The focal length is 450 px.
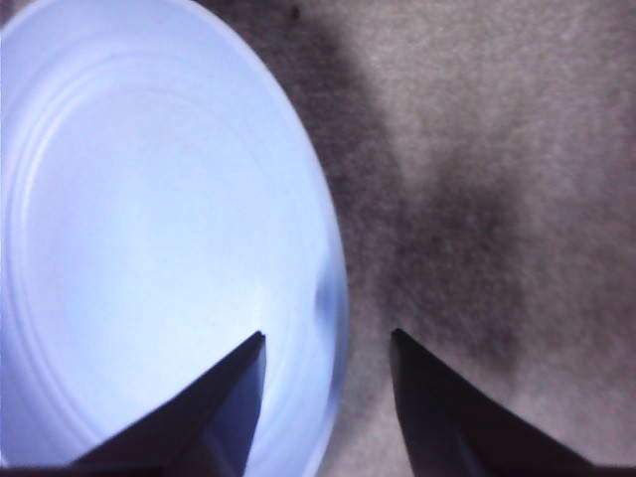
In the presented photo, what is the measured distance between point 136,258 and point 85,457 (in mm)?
120

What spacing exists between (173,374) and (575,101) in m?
0.16

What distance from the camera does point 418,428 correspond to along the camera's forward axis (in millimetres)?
95

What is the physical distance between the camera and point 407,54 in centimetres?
12.5

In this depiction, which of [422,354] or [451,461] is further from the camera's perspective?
[422,354]

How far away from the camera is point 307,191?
14.2cm

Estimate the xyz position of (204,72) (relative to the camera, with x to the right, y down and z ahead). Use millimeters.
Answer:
(-43, -58, 157)

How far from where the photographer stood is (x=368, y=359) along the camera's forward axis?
0.14 metres

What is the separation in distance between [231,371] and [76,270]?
0.431 ft

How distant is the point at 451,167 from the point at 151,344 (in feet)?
0.43

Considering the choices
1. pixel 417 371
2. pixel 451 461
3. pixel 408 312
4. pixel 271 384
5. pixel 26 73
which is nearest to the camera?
pixel 451 461

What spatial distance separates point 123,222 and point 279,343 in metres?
0.08

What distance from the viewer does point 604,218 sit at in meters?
0.11

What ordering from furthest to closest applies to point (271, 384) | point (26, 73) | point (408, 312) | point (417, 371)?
point (26, 73) > point (271, 384) > point (408, 312) > point (417, 371)

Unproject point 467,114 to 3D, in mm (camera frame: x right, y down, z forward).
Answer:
(37, -32, 119)

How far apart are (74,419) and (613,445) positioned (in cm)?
19.9

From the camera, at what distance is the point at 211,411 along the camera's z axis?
8.0 cm

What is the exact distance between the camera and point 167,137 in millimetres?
167

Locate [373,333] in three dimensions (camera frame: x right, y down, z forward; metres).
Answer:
(0.014, 0.029, 0.135)

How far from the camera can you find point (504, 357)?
0.12 meters

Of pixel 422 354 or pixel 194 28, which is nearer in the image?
pixel 422 354

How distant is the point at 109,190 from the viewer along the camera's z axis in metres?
0.18

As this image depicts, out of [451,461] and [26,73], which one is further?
[26,73]
